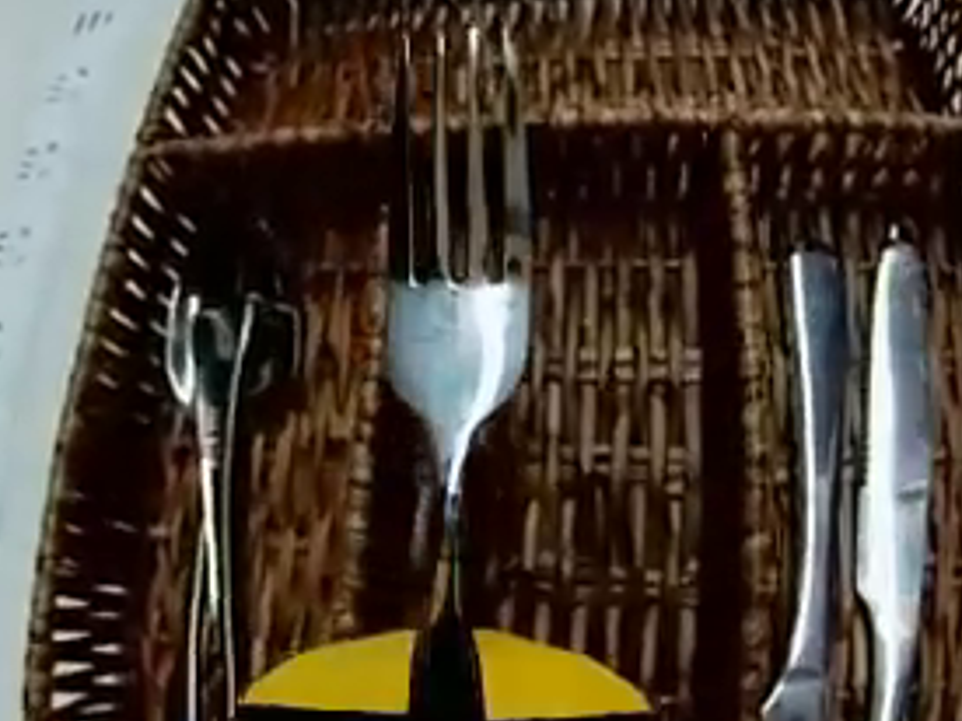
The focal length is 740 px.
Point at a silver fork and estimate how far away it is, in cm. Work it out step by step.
Position in the image: (460, 295)
Endpoints: (390, 323), (529, 323)
Span in the image = 529 − 390 = 139 px
Real span ≈ 2.6 cm
Distance from the camera = focal length × real span / span in the image = 740 × 2.6 / 139 = 13.8 cm
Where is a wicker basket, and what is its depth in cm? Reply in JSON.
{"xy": [764, 64], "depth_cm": 22.3}
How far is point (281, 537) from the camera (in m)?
0.192
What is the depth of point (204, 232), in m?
0.217
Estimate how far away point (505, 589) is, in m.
0.175
